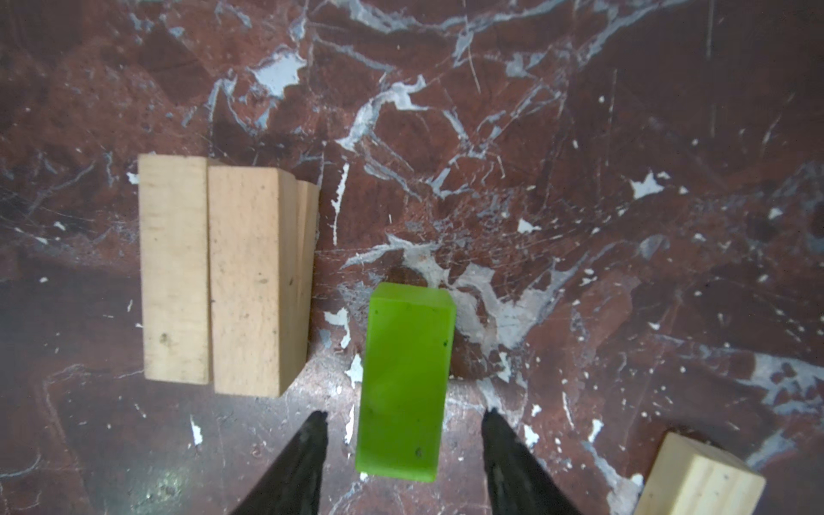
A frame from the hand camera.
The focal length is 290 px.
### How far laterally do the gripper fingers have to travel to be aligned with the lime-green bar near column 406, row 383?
0.003 m to the right

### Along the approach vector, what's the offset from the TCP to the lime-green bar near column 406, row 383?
0.010 m

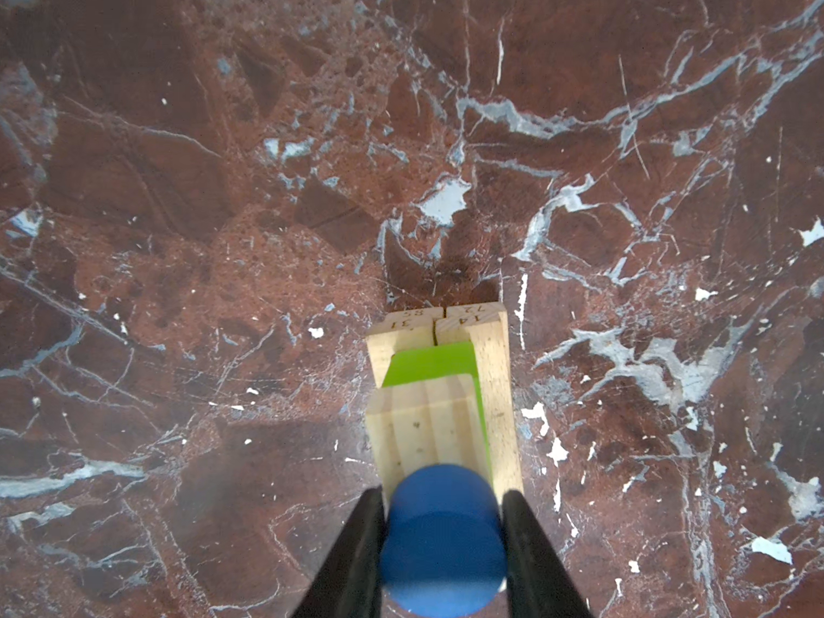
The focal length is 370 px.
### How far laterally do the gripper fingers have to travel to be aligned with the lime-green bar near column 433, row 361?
0.004 m to the left

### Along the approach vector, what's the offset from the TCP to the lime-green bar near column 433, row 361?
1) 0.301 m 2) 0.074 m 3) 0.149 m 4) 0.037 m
4)

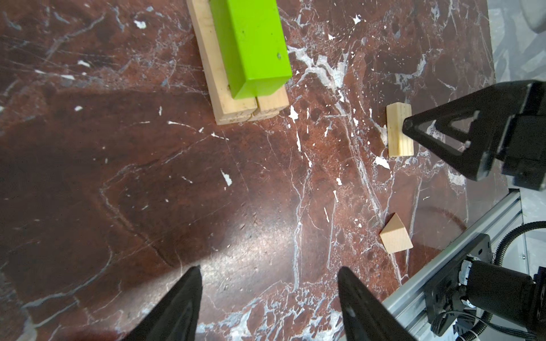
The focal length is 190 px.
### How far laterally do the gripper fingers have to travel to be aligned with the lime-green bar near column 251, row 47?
0.009 m to the left

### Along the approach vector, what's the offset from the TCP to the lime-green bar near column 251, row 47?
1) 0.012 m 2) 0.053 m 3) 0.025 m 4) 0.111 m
2)

